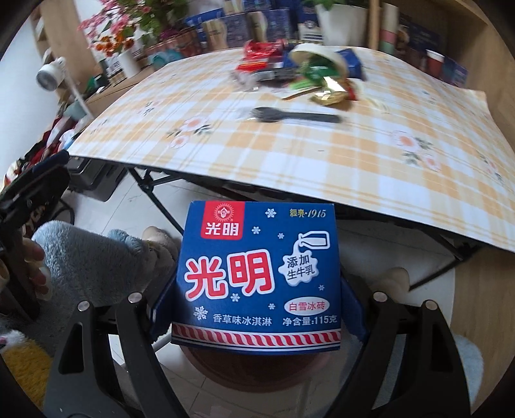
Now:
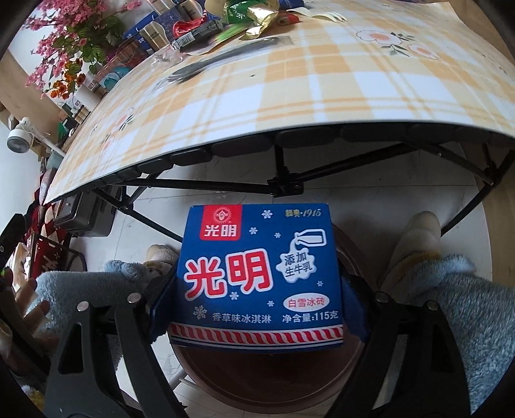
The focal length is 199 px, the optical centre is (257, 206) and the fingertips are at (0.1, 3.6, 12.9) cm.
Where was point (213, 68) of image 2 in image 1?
[289, 123]
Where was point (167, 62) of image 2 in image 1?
[242, 85]
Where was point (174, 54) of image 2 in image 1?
[250, 81]
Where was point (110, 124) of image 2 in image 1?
[177, 119]
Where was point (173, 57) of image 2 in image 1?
[249, 84]
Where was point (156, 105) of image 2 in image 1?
[238, 133]
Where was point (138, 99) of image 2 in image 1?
[210, 110]
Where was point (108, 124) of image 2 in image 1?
[172, 117]
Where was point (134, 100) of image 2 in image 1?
[205, 108]
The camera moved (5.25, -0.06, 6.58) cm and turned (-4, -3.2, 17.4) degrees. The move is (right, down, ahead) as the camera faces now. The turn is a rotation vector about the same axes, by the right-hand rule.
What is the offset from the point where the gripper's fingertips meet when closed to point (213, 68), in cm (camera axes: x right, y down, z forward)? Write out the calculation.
In image 1: (289, 123)
Lens distortion: too large to triangulate
Depth by eye ~ 13.5 cm
Right of the camera ~ -3.7 cm
Down from the camera ~ -11.6 cm
From the fingertips = (right, down, depth) - fingertips = (-3.7, -11.6, 13.5) - (0.1, 3.6, 12.9) = (-3.8, -15.2, 0.6) cm
Between the fingers? no
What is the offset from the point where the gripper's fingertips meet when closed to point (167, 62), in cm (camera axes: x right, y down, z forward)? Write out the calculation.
In image 1: (242, 85)
Lens distortion: too large to triangulate
Depth by eye ~ 19.4 cm
Right of the camera ~ -12.1 cm
Down from the camera ~ -19.2 cm
From the fingertips = (right, down, depth) - fingertips = (-12.1, -19.2, 19.4) - (0.1, 3.6, 12.9) = (-12.2, -22.8, 6.5) cm
Between the fingers? no
